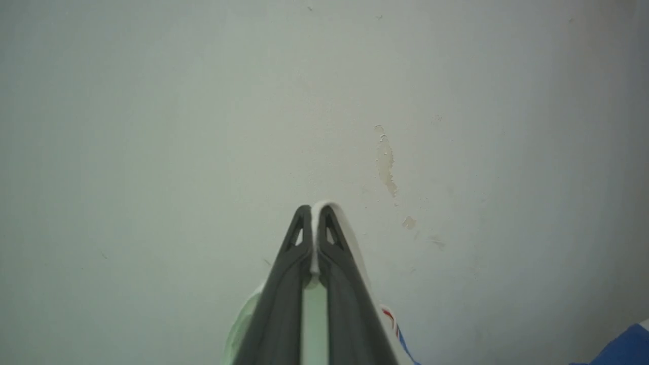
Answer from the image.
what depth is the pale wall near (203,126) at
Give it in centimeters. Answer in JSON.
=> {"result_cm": 25.8}
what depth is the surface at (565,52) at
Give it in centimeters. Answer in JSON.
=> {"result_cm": 28.2}
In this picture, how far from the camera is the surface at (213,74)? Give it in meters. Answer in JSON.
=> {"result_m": 0.254}
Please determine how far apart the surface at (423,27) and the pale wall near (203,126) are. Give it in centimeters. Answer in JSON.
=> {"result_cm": 26.1}
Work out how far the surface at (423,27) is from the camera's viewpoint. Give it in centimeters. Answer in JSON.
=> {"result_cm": 26.7}
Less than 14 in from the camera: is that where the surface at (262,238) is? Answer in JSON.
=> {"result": true}
